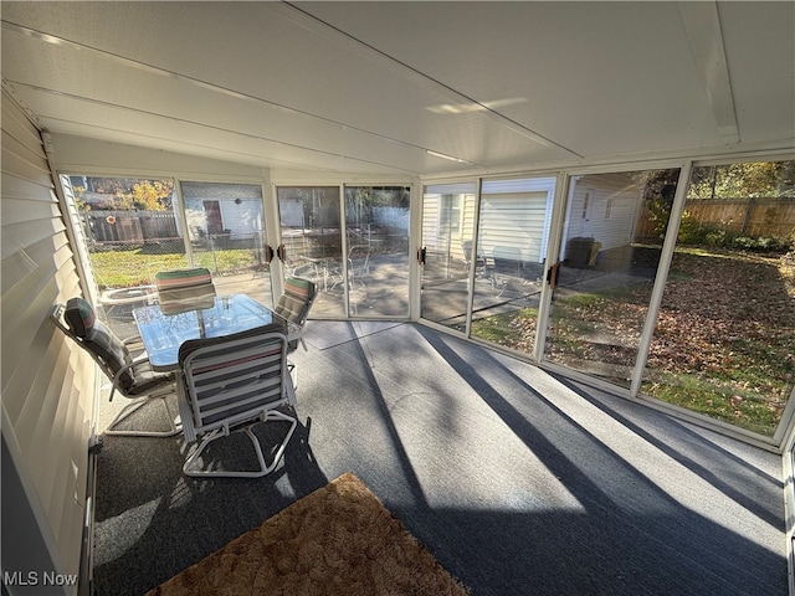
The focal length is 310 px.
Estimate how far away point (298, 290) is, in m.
2.797
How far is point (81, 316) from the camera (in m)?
1.775
